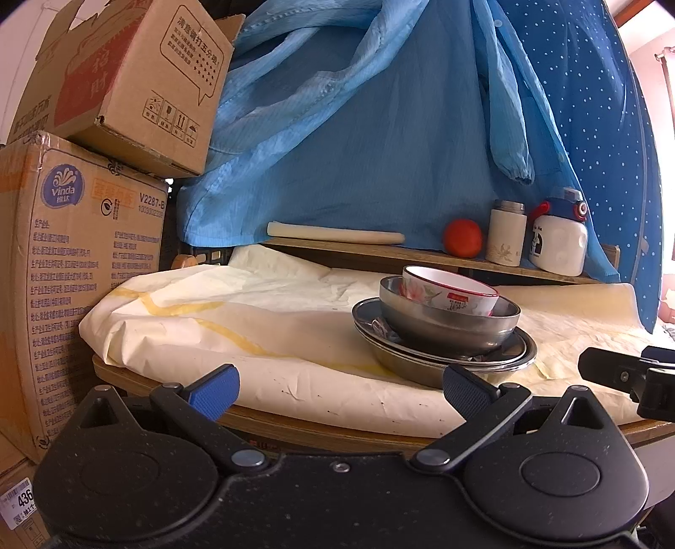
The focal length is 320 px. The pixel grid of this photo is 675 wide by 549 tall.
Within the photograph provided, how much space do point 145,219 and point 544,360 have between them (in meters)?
0.444

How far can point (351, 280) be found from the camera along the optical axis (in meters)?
0.515

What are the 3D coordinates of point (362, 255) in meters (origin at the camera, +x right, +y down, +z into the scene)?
(0.036, -0.065, 0.523)

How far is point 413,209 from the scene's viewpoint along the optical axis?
21.22 inches

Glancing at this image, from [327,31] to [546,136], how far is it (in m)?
0.434

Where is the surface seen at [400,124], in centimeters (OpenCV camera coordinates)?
(10.9, -30.5, 50.5)

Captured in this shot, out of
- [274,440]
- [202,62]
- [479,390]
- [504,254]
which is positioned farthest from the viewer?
[504,254]

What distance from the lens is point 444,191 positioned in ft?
1.673

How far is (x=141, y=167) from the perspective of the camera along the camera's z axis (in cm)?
26.4

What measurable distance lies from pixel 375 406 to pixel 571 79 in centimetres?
75.1

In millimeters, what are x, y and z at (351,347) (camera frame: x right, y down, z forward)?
(9, 44, 262)

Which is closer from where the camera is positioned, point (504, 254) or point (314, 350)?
point (314, 350)

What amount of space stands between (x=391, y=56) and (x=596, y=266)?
518 millimetres

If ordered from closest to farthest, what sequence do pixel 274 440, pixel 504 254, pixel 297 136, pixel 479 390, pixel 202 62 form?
1. pixel 479 390
2. pixel 274 440
3. pixel 202 62
4. pixel 297 136
5. pixel 504 254

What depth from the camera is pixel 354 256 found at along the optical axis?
0.526m

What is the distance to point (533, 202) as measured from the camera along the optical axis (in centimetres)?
49.4

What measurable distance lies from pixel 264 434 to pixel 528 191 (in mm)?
572

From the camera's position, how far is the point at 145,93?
0.637ft

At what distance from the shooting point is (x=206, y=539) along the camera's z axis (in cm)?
3.6

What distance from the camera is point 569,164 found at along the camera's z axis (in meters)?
0.433

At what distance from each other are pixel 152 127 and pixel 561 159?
62.6cm

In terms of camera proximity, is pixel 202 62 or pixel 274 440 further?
pixel 202 62

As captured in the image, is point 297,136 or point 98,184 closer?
point 98,184
